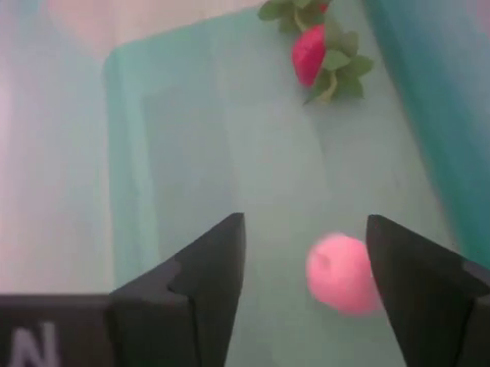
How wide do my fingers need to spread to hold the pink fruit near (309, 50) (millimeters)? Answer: I'd put it at 17 millimeters.
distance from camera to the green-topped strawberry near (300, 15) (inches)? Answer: Its depth is about 7.2 inches.
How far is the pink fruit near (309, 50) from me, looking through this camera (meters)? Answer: Looks like 0.167 meters.
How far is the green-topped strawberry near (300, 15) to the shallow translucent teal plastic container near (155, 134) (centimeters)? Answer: About 10.6 centimeters apart.
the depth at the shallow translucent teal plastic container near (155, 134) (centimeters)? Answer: I'd say 19.2 centimeters.
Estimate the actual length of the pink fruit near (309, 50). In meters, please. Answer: That's around 0.028 meters.
